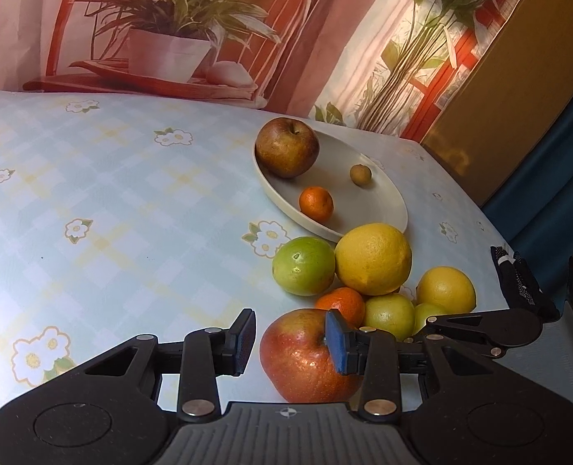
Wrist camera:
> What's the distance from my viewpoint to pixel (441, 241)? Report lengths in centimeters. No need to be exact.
Approximately 37 centimeters
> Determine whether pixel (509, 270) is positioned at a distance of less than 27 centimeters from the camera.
No
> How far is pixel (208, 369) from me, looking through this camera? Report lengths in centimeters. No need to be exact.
Approximately 7 centimeters
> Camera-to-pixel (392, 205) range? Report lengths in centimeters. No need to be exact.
Approximately 34 centimeters
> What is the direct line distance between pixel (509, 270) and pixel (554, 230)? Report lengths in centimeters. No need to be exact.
Approximately 41 centimeters
